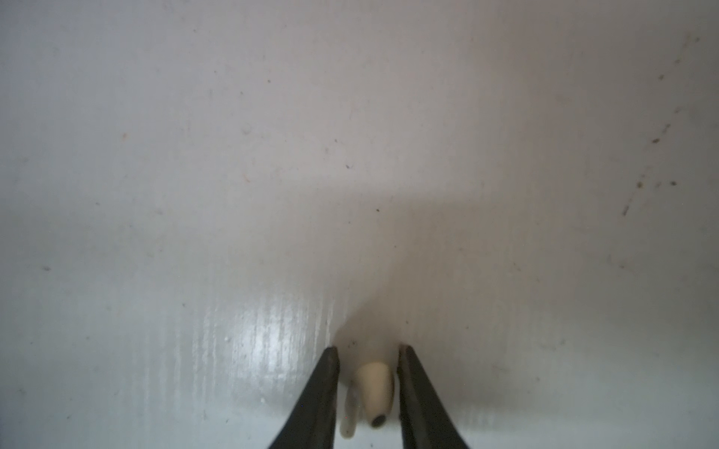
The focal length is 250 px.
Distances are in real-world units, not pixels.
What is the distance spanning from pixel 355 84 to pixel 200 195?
0.067 metres

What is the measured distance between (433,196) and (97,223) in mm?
122

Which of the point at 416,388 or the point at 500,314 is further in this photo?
the point at 500,314

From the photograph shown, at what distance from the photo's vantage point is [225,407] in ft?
0.320

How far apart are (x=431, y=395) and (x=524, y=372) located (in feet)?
0.178

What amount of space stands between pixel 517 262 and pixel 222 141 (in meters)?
0.116

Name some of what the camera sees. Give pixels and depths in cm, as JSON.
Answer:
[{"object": "cream earbud", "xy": [375, 388], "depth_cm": 9.7}, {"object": "counter", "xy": [272, 175], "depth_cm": 9.1}]

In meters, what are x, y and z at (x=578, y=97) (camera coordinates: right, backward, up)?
(0.076, -0.092, 0.041)

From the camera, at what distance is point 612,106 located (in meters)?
0.092

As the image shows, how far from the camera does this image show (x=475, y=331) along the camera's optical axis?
3.86 inches

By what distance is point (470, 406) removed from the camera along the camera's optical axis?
100 mm

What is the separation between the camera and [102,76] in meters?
0.088

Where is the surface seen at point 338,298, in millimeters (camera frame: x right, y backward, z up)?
(-11, -97, -29)

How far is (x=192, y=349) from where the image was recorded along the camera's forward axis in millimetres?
95

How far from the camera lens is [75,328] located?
0.093 meters

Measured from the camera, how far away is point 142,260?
0.092m

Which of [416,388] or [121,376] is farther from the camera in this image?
[121,376]
